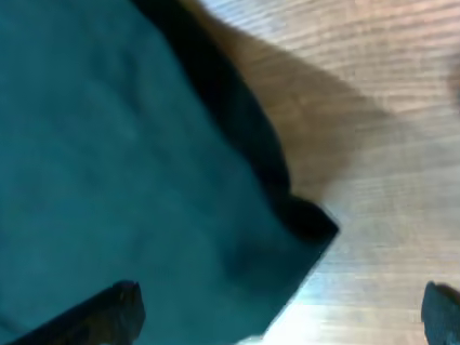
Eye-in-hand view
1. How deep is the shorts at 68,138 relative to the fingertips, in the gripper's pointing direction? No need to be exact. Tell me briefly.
I'd say 10 cm.
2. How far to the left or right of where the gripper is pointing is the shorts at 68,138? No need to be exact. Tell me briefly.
11 cm to the left, more or less.
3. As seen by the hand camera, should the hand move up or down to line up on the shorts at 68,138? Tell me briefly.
Head up to aim at the shorts at 68,138.
